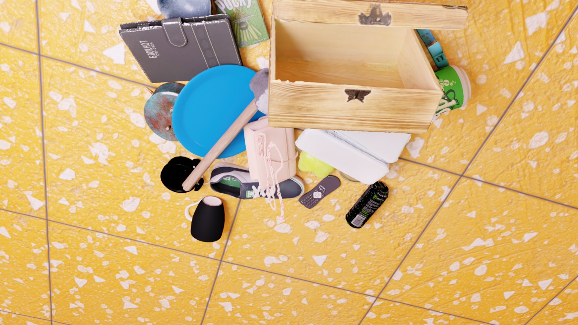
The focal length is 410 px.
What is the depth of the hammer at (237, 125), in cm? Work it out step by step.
Opposite edges: (267, 68), (186, 191)
Actual span across the view ~ 31.2 cm
Span in the image = sqrt((267 - 186)**2 + (191 - 68)**2) = 147 px
Distance = focal length * actual span / span in the image = 410 * 31.2 / 147 = 87.0 cm
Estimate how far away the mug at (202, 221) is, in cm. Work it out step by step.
Opposite edges: (206, 196), (206, 242)
Actual span across the view ~ 12.0 cm
Span in the image = 242 - 196 = 46 px
Distance = focal length * actual span / span in the image = 410 * 12.0 / 46 = 107.0 cm
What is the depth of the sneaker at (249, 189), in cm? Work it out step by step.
Opposite edges: (210, 176), (302, 194)
Actual span across the view ~ 23.0 cm
Span in the image = sqrt((302 - 210)**2 + (194 - 176)**2) = 94 px
Distance = focal length * actual span / span in the image = 410 * 23.0 / 94 = 100.3 cm
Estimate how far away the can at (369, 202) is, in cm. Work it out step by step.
Opposite edges: (384, 183), (350, 225)
Actual span across the view ~ 13.8 cm
Span in the image = sqrt((384 - 350)**2 + (225 - 183)**2) = 54 px
Distance = focal length * actual span / span in the image = 410 * 13.8 / 54 = 104.8 cm
